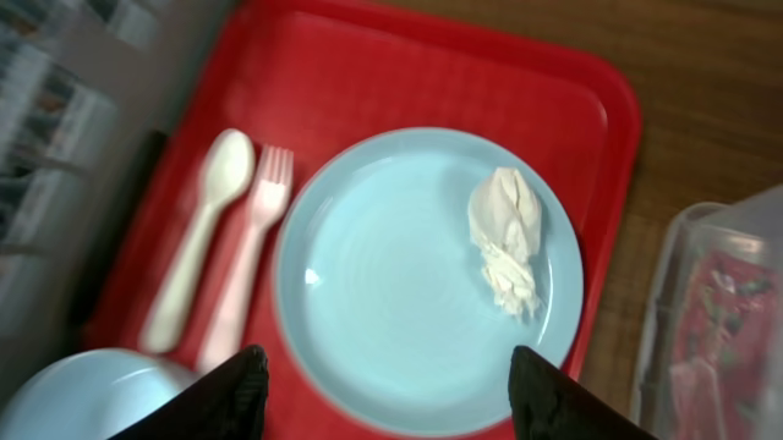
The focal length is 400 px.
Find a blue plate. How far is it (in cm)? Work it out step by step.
Pixel: (400, 335)
Edges: (318, 389), (535, 172)
Span in the image = √((535 - 318)² + (389 - 172)²) = 307 px
Actual span ≈ 18.9 cm
Depth = focal length · actual span / span in the image = 400 · 18.9 / 307 = 24.6 cm
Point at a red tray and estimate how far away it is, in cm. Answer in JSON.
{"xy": [333, 72], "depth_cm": 29.9}
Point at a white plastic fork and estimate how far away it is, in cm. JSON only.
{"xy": [267, 202], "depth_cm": 27.7}
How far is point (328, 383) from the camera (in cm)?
24.2
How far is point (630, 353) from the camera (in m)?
0.243
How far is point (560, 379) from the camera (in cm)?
7.3
